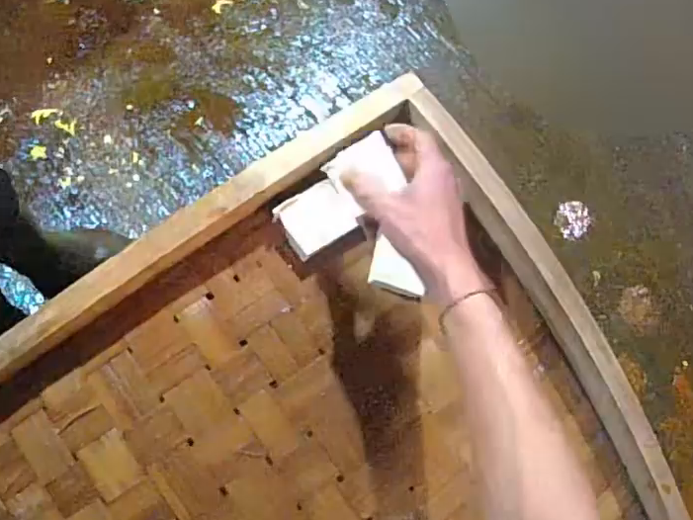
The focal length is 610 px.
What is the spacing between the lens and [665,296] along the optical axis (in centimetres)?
127.5

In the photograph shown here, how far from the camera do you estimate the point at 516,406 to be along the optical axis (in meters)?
0.369

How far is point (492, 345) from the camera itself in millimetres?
396

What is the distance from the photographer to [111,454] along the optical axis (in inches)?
19.21

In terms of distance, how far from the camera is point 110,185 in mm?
1124

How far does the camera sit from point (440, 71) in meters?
1.308

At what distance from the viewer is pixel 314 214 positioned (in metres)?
0.553

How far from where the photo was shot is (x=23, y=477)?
0.466m

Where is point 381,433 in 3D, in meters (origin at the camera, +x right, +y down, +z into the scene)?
(0.036, 0.153, 0.537)

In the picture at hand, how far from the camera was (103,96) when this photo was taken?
3.806 feet

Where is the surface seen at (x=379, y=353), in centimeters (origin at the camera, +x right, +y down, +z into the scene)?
(3.1, 8.3, 55.6)
